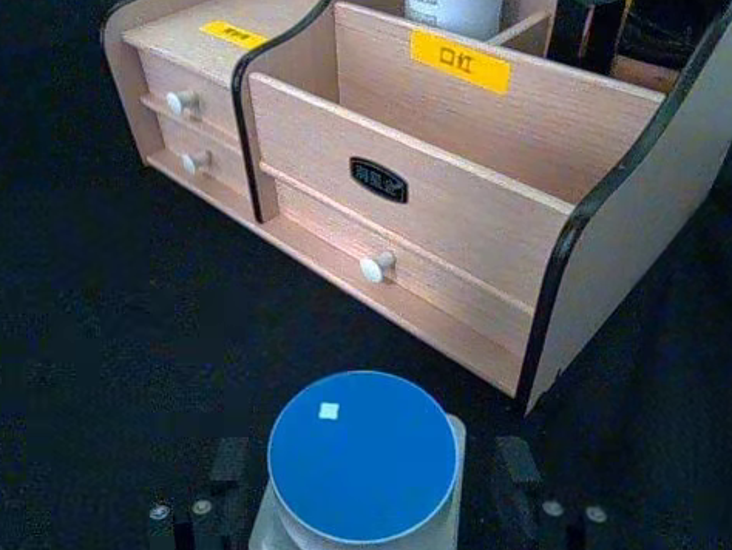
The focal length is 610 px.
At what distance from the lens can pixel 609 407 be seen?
0.794ft

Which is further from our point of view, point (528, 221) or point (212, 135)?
point (212, 135)

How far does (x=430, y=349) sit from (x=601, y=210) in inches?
4.12

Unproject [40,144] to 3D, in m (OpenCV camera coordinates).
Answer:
(-0.222, -0.089, 0.404)

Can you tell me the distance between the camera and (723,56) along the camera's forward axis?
0.215m

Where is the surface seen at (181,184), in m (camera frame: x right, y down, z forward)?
(-0.112, -0.055, 0.363)

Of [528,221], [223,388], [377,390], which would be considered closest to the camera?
[377,390]

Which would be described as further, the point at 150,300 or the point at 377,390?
the point at 150,300

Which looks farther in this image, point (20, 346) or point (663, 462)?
point (20, 346)

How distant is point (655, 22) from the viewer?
21.6 centimetres

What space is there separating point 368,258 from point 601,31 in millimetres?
131

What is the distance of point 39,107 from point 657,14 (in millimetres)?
419

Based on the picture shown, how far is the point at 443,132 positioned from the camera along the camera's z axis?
0.933 ft

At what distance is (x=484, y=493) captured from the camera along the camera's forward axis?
0.220 meters

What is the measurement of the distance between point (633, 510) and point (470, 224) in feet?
0.372

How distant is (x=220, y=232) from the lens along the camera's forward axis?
1.078 feet

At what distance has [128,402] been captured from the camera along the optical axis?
0.251 metres

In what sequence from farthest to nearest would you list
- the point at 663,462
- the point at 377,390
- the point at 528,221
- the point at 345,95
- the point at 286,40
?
the point at 345,95 > the point at 286,40 > the point at 663,462 > the point at 528,221 > the point at 377,390

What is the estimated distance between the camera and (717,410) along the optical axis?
238 millimetres

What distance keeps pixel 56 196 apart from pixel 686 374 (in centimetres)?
34.6

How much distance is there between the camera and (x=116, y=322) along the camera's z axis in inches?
11.16

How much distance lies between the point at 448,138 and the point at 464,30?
0.157ft

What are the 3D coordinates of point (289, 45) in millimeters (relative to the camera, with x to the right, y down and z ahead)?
(-36, -107, 279)
